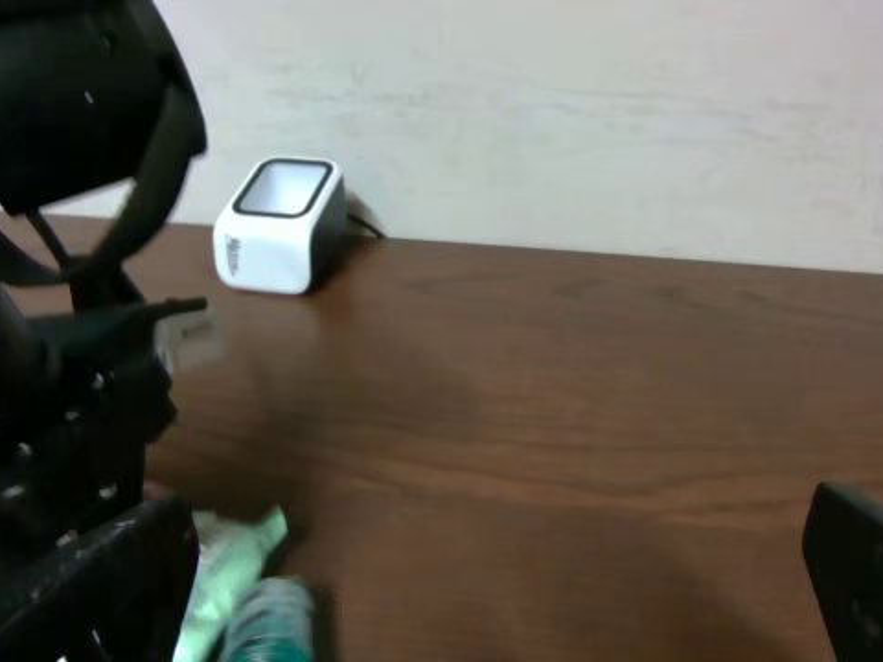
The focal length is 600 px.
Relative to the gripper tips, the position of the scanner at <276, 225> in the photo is higher.
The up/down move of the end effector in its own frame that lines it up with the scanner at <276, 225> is 5.3 centimetres down.
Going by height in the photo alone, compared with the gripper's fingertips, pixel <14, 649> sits lower.
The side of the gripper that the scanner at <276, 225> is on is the left.
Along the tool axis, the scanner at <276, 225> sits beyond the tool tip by 40.2 centimetres.
